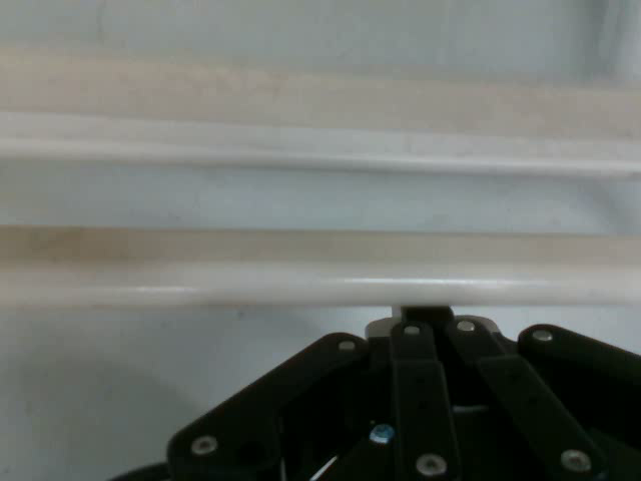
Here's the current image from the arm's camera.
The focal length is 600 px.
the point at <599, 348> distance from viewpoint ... 140mm.
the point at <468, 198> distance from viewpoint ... 304mm.
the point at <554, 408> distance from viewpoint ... 107mm.
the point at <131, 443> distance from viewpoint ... 263mm.
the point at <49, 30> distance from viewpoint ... 274mm.
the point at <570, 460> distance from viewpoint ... 93mm.
